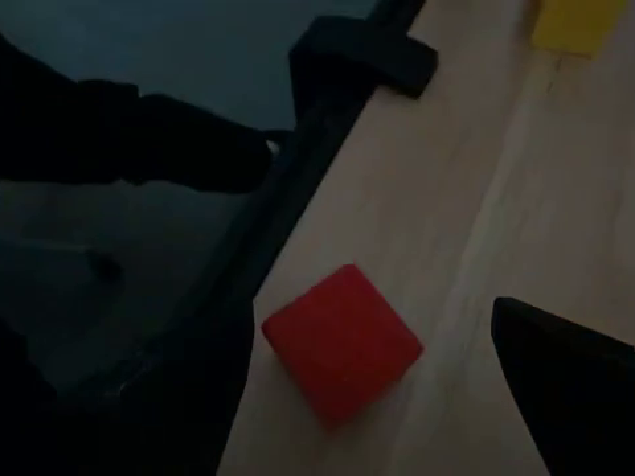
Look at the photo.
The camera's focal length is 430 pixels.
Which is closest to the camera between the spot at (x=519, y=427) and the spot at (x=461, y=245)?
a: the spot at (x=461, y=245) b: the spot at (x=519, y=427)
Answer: b
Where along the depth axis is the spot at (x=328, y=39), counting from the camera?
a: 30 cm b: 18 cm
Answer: b
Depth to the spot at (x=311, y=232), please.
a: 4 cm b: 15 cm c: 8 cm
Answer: b
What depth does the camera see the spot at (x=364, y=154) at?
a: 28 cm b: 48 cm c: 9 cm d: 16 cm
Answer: d
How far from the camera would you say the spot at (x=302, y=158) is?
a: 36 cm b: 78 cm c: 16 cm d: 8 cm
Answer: c
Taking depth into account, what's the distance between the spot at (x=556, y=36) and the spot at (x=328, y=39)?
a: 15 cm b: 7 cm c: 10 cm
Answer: c
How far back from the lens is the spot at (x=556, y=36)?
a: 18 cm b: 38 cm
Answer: a
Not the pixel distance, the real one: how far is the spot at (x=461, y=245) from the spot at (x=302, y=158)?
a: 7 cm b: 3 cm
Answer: a
